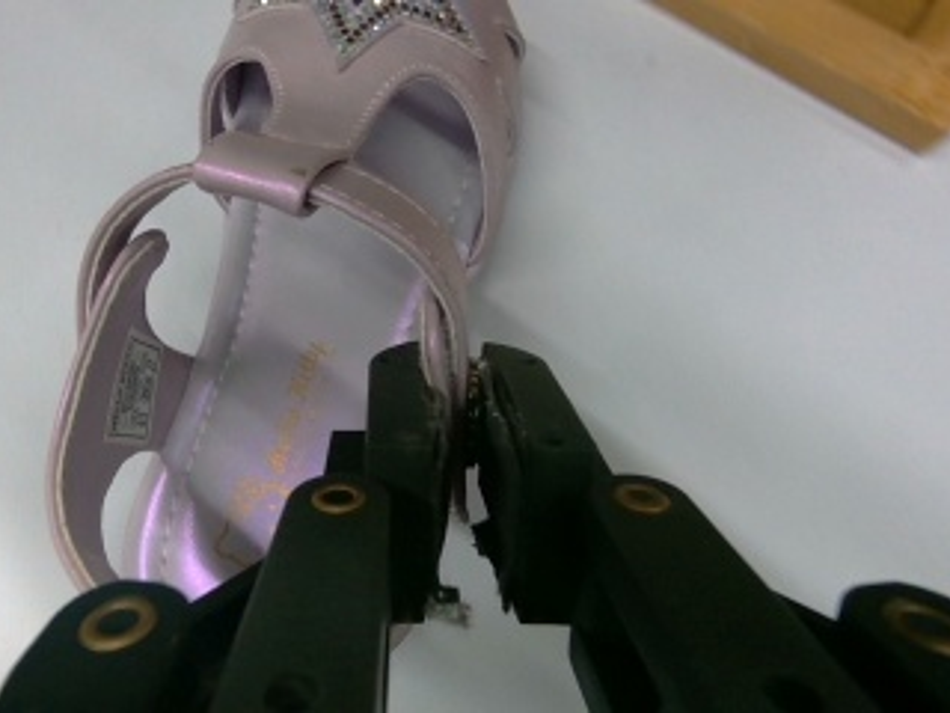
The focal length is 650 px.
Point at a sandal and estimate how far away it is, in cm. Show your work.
Position in the image: (360, 105)
Edges: (83, 258), (464, 323)
Size in pixels = sqrt((464 - 83)^2 + (323 - 258)^2) = 387 px
Real size: about 5.7 cm
Distance from the camera = focal length * real size / size in pixels = 650 * 5.7 / 387 = 9.6 cm
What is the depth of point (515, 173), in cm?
16.6
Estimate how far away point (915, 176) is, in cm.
16.6
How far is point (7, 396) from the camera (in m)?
0.152
